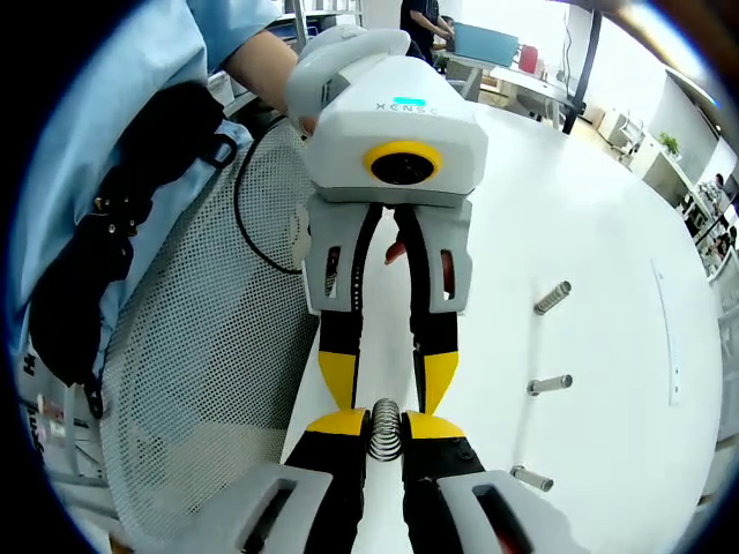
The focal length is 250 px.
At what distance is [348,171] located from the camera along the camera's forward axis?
0.270 ft

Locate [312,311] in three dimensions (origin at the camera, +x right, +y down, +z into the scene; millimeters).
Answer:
(-36, 9, 127)

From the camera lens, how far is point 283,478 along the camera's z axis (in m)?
0.05

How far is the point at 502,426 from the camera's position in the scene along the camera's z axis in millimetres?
188

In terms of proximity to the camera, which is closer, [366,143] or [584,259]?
[366,143]

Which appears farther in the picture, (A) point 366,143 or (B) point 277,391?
(B) point 277,391

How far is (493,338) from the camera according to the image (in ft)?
0.74

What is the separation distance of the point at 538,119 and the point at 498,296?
2738 mm

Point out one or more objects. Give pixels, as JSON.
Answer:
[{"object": "thin silver wire coil spring", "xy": [385, 429]}]

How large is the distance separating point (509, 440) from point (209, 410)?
28.6 cm

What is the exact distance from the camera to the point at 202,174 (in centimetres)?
14.5

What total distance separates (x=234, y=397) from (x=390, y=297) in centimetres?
19.1

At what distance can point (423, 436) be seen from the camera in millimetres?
83

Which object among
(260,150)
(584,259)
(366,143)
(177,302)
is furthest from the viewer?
(584,259)

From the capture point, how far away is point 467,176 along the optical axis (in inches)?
3.21

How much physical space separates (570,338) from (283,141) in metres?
0.38

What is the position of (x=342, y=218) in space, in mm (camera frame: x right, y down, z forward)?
(-19, -39, 121)

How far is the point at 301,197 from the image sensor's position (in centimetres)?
24.8
